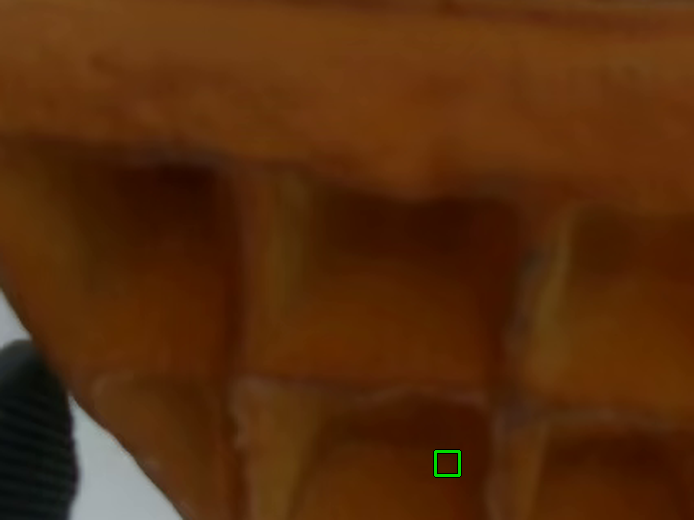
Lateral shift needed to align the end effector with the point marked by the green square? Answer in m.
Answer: Left 0.003 metres
